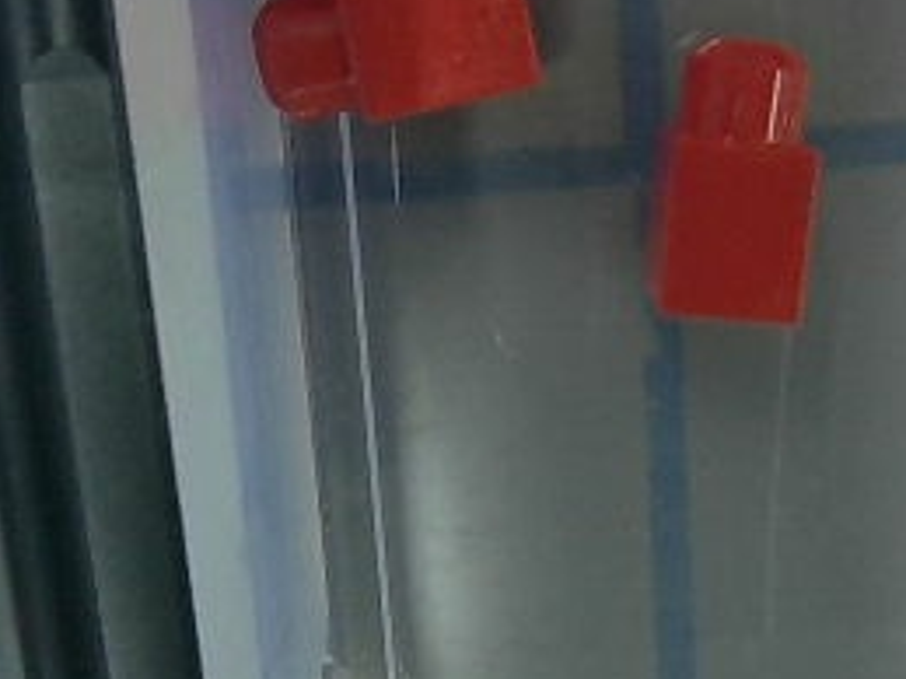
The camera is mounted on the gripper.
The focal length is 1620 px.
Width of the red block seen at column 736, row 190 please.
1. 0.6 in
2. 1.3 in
2. 1.3 in
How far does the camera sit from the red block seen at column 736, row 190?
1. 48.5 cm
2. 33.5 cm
2. 33.5 cm
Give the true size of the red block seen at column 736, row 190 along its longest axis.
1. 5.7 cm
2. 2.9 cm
1. 5.7 cm
